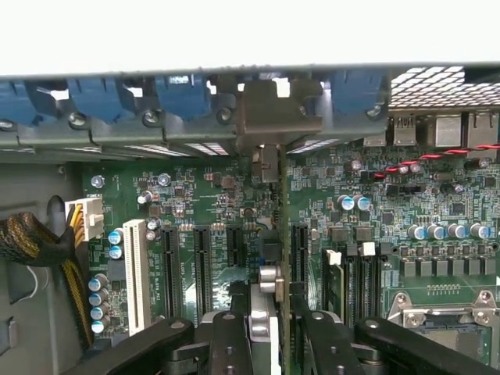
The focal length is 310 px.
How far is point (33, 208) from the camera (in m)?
0.158
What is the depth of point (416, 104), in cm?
14.8
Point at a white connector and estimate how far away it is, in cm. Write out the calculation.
Pixel: (91, 205)
Opposite edges: (82, 198), (87, 241)
Span in pixels = √((87 - 82)² + (241 - 198)²) = 43 px
True span ≈ 2.4 cm
Distance from the camera = focal length · true span / span in pixels = 310 · 2.4 / 43 = 17.3 cm
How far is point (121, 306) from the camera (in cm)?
19.7
